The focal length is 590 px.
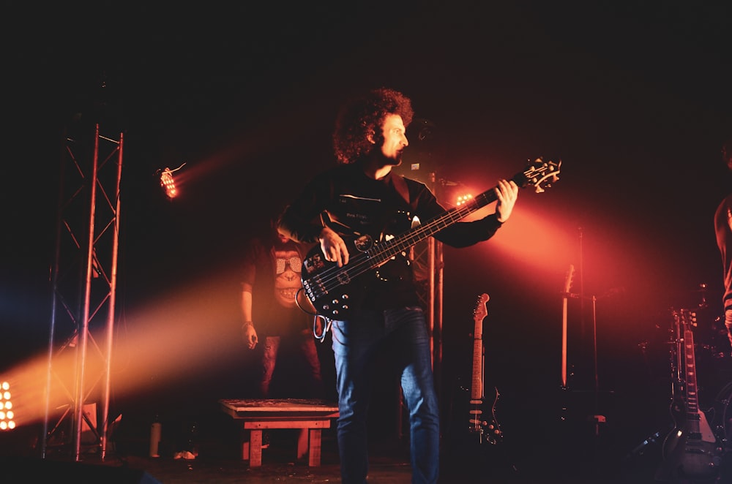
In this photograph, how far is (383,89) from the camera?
3641 millimetres

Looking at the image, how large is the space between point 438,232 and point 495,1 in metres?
4.11

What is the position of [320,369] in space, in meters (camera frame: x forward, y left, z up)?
(6.70, 0.51, -1.45)

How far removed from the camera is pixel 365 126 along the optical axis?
340 cm

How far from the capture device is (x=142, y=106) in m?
5.98

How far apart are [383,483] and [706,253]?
444cm

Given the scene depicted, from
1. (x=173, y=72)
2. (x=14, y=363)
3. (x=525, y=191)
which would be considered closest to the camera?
(x=14, y=363)

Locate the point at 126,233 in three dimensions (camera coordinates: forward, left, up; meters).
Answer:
(6.34, 2.58, 0.09)

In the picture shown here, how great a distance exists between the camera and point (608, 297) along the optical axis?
21.7ft

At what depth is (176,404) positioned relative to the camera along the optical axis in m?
6.46

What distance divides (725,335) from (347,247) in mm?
3877

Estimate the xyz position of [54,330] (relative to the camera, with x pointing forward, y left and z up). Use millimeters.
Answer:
(5105, 2695, -763)

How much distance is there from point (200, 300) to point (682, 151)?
18.5 ft

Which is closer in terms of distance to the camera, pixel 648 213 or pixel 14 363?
pixel 14 363

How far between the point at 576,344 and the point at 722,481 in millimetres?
2556

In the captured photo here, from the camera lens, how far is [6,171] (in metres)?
5.27

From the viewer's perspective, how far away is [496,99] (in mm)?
7172

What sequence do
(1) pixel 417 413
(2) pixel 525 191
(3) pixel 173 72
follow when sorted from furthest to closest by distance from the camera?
(2) pixel 525 191, (3) pixel 173 72, (1) pixel 417 413

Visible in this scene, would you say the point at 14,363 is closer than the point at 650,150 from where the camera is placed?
Yes

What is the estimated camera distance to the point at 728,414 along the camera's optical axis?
485 cm

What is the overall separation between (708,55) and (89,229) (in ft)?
20.7

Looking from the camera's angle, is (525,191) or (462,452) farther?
(525,191)

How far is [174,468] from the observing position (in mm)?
4730
